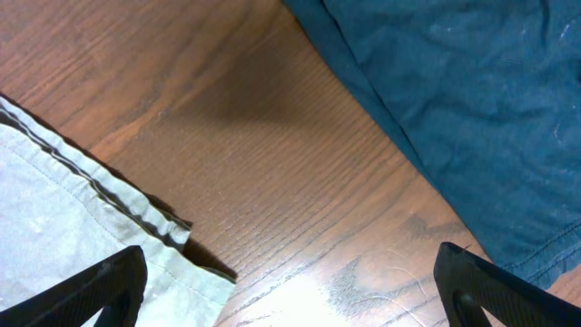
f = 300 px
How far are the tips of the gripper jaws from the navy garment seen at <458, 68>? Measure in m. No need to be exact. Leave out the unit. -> 0.22
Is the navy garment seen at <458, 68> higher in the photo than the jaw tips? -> yes
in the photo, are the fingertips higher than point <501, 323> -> yes
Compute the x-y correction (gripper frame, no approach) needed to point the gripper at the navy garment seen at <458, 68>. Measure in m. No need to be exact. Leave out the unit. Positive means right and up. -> [0.13, 0.04]
